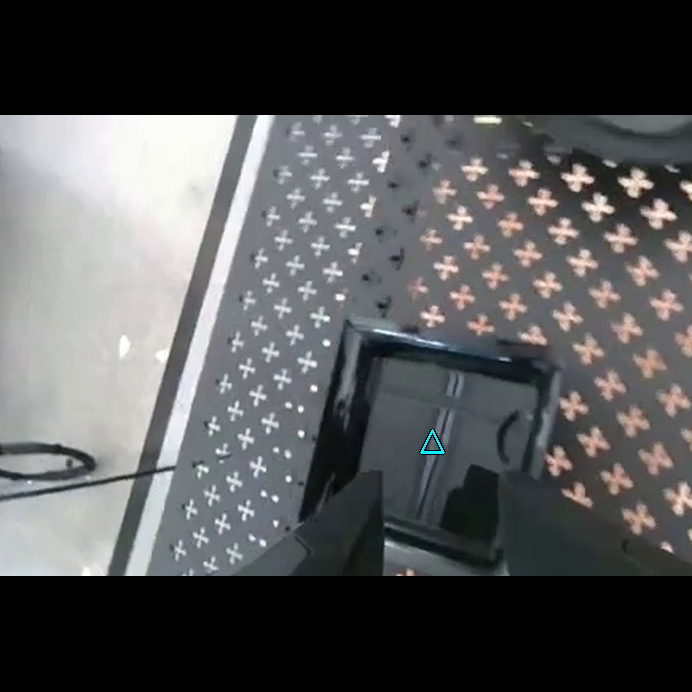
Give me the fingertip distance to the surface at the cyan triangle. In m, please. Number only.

0.038

